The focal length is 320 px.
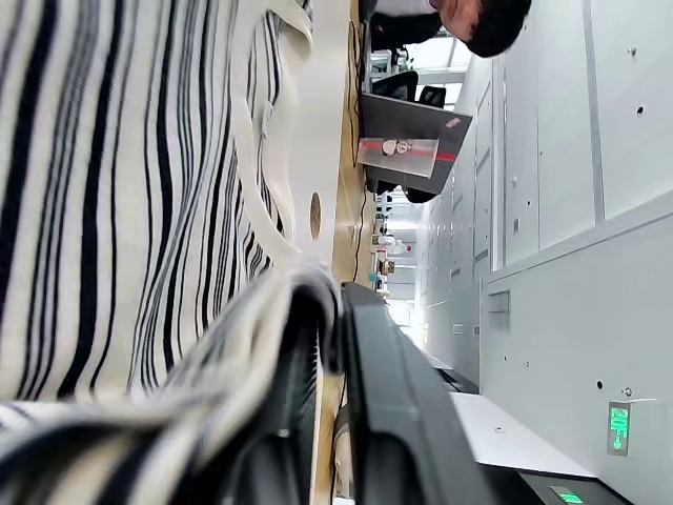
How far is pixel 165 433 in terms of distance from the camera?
0.07 m

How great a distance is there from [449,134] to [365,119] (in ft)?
0.61

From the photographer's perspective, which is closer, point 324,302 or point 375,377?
point 375,377

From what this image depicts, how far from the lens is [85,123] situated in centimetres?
9.7

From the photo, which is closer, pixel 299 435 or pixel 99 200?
pixel 299 435

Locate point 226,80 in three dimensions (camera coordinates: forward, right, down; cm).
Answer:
(14.7, -4.9, -8.8)

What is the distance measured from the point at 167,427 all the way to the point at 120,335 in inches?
2.27

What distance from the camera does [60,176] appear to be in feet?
0.30

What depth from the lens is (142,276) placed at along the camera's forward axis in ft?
0.38

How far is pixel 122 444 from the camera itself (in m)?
0.07

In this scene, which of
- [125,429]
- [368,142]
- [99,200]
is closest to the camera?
[125,429]

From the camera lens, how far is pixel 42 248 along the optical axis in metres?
0.09

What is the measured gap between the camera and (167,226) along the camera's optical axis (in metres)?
0.12

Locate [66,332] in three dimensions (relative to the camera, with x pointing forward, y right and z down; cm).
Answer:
(9.5, -7.9, 1.8)

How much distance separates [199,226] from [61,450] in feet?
0.30

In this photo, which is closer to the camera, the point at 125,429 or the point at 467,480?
the point at 467,480

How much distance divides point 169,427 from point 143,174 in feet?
0.29

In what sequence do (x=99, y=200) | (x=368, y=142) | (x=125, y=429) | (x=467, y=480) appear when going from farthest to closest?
(x=368, y=142)
(x=99, y=200)
(x=125, y=429)
(x=467, y=480)

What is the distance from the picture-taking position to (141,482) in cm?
5.5

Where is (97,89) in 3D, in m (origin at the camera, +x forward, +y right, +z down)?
(0.099, -0.074, -0.057)

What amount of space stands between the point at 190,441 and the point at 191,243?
9.3 cm

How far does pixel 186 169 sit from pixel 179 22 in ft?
0.18

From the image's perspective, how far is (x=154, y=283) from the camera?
0.394 ft
